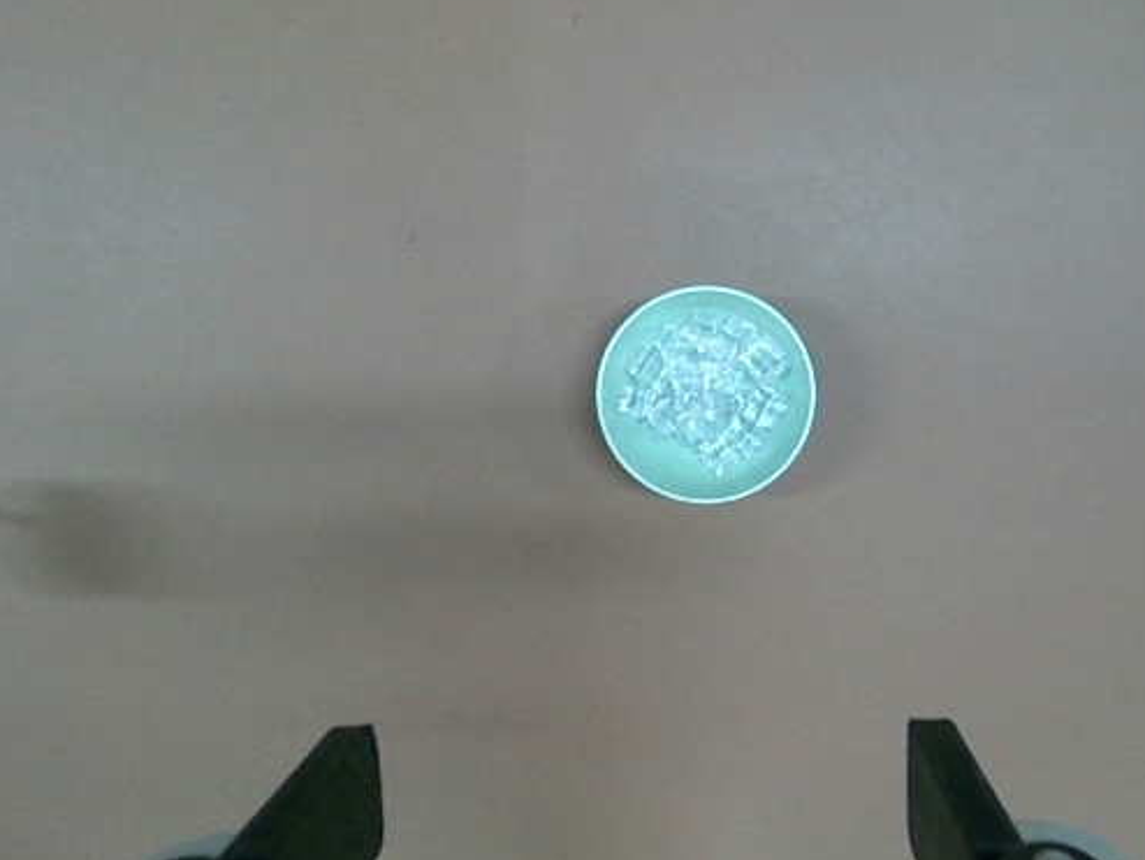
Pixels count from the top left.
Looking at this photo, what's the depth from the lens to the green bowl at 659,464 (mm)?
578

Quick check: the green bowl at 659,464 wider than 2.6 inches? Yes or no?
Yes.

